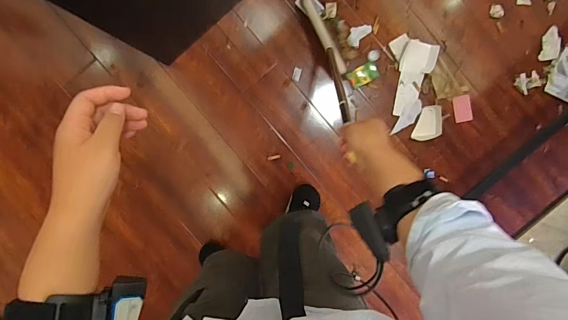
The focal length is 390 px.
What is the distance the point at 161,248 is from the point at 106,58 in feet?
2.00

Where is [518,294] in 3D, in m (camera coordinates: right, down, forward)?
(0.156, 0.089, 0.258)

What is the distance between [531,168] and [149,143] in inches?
46.20

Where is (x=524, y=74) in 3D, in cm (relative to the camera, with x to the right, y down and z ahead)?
(73.0, -26.1, 117.5)

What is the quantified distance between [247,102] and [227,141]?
0.458 ft

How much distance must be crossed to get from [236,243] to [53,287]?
3.046ft

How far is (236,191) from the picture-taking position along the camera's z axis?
122.6 centimetres

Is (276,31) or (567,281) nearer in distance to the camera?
(567,281)

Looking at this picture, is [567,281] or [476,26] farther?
[476,26]

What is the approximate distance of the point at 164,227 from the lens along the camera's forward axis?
1215mm

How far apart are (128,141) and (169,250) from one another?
0.36 metres

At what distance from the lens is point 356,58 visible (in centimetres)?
117.4

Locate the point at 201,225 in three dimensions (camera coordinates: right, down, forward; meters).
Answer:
(-0.260, 0.208, 1.221)

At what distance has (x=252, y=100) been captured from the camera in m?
1.20

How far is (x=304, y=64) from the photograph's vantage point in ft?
3.89

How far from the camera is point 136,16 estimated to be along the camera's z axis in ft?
3.59

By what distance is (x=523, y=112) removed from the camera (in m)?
1.18

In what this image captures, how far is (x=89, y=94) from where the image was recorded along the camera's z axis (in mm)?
353

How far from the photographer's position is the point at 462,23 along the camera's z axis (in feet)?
3.85

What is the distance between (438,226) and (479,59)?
0.99 m

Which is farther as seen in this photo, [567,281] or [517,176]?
[517,176]
